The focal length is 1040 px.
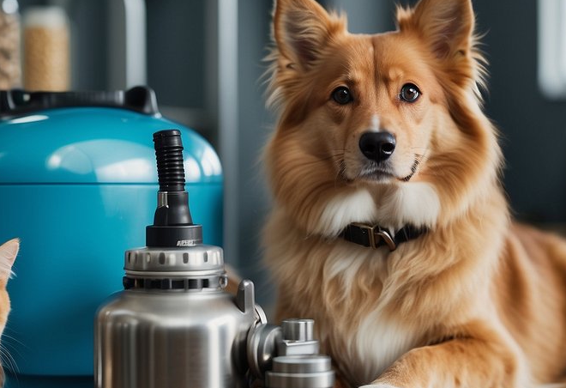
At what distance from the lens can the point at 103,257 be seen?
114cm

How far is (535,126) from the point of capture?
15.9 ft

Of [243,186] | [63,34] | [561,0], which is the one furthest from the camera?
[561,0]

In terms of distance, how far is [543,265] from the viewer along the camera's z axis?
1.77 m

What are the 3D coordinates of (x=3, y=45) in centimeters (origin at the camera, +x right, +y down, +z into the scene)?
(-79, -42, 289)

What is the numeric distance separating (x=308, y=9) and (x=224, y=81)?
7.02ft

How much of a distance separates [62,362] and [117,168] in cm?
22

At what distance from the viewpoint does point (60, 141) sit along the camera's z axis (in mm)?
1152

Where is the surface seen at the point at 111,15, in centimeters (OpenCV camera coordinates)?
(-56, -58, 338)

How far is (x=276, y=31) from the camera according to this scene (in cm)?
144

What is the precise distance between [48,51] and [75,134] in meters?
1.95

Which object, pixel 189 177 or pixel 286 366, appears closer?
pixel 286 366

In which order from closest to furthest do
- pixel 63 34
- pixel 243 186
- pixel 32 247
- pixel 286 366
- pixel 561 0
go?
pixel 286 366 → pixel 32 247 → pixel 63 34 → pixel 243 186 → pixel 561 0

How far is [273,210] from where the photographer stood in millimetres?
1488

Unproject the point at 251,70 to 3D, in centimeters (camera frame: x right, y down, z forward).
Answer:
(-14, -53, 452)

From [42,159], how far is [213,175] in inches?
9.1

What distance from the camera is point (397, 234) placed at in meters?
1.32

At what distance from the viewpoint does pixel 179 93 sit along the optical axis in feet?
13.2

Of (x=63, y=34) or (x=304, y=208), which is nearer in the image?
(x=304, y=208)

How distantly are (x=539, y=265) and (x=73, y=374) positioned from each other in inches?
35.6

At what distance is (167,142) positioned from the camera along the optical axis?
1.03m

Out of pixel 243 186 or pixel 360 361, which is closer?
pixel 360 361

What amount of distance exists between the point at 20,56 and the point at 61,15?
0.19 meters
